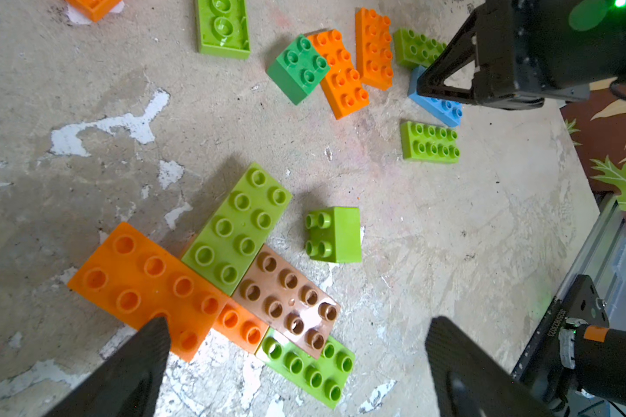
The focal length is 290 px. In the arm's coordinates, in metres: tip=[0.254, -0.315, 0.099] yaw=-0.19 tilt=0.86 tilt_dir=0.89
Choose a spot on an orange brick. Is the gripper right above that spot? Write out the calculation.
Orange brick: at (133, 279)
Spot straight below the gripper: (240, 303)
Offset right in the image ≈ -0.051 m
Offset up in the image ≈ 0.014 m
Image right, in the arm's axes = (cos(yaw), sin(yaw)) = (cos(-0.19), sin(-0.19)) = (0.982, -0.189)
Image up, in the arm's axes = (-sin(yaw), cos(yaw)) = (0.189, 0.982)
Move = offset right × image right + offset up × image up = -0.051 × (0.982, -0.189) + 0.014 × (0.189, 0.982) = (-0.047, 0.023) m
Goal = tip + move = (0.254, -0.315) + (-0.047, 0.023) = (0.207, -0.292) m
Length of the move = √((-0.047)² + 0.023²) = 0.052 m
Lined up (within 0.02 m)? 0.052 ≥ 0.02, so no
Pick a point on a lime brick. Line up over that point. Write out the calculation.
Lime brick: at (321, 375)
Spot straight below the gripper: (240, 303)
Offset right in the image ≈ 0.053 m
Offset up in the image ≈ -0.042 m
Image right, in the arm's axes = (cos(yaw), sin(yaw)) = (cos(-0.19), sin(-0.19)) = (0.982, -0.189)
Image up, in the arm's axes = (-sin(yaw), cos(yaw)) = (0.189, 0.982)
Move = offset right × image right + offset up × image up = 0.053 × (0.982, -0.189) + (-0.042) × (0.189, 0.982) = (0.044, -0.051) m
Goal = tip + move = (0.254, -0.315) + (0.044, -0.051) = (0.298, -0.366) m
Length of the move = √(0.044² + (-0.051)²) = 0.067 m
Lined up before moving (within 0.02 m)? 0.067 ≥ 0.02, so no
